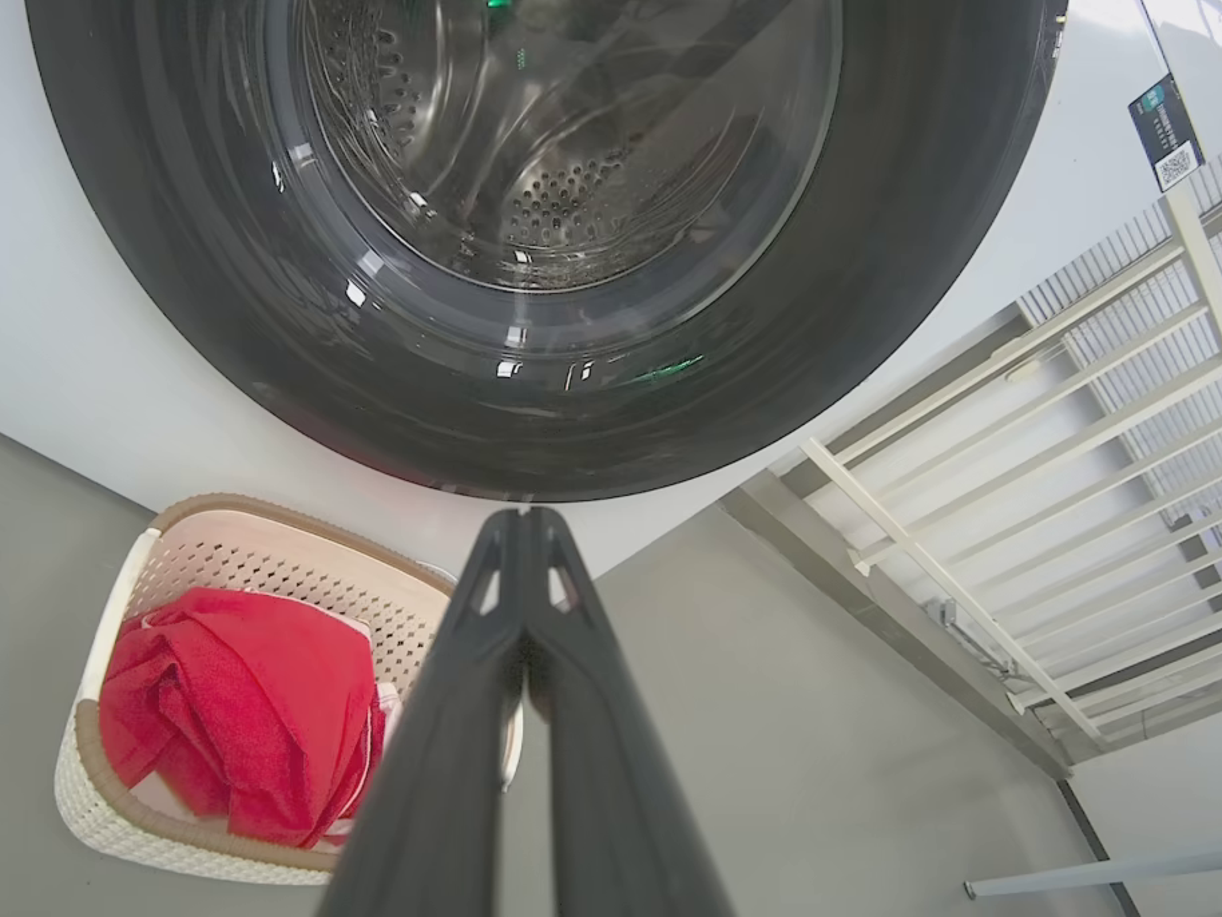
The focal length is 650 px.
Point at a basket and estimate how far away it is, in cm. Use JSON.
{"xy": [234, 544], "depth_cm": 48.2}
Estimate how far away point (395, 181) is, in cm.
40.2
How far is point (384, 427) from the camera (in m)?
0.443
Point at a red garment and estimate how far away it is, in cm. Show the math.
Location: (239, 701)
Edge pixels: (219, 814), (270, 596)
Apparent span = √((270 - 219)² + (814 - 596)²) = 224 px
True span ≈ 15.5 cm
Distance from the camera = focal length · true span / apparent span = 650 · 15.5 / 224 = 45.0 cm
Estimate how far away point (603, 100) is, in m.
0.378
